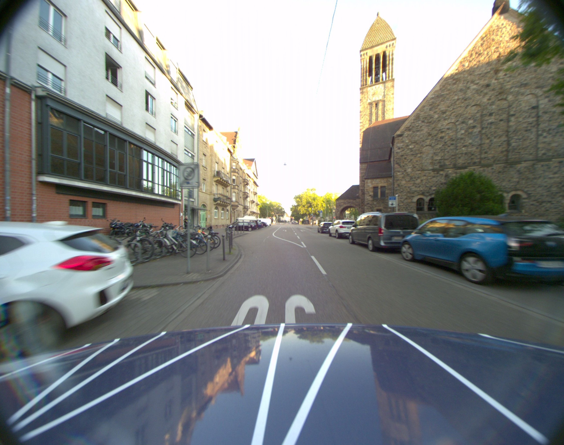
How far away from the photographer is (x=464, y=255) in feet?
15.3

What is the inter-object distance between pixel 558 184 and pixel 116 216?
113 ft

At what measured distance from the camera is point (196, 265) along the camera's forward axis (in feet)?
22.6

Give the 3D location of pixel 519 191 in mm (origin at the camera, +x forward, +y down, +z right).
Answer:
(17202, -2837, 20510)

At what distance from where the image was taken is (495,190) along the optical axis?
54.0ft

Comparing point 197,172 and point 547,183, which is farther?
point 547,183

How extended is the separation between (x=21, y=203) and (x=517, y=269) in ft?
56.7

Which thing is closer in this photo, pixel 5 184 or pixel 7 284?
pixel 7 284

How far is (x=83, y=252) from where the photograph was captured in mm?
2750

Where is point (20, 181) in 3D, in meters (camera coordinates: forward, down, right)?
(8.92, -1.95, -11.83)

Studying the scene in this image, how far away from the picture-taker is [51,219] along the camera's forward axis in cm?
1009

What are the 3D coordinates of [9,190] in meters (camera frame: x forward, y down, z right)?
(8.58, -1.48, -11.85)

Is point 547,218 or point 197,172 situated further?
point 547,218

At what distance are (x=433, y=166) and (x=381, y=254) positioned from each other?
16.7 meters

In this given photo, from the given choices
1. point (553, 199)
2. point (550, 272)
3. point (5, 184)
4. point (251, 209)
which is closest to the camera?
point (550, 272)

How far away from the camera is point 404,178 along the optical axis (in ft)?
68.6

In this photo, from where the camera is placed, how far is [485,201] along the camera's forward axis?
16030 millimetres

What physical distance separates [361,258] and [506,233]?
460 centimetres

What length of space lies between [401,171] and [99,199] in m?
26.0

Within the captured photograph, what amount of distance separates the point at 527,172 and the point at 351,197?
30841mm

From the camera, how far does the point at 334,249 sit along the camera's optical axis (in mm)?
11006

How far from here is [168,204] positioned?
65.6 ft

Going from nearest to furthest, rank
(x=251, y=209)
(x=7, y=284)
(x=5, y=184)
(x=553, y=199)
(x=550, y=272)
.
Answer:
(x=7, y=284), (x=550, y=272), (x=5, y=184), (x=553, y=199), (x=251, y=209)
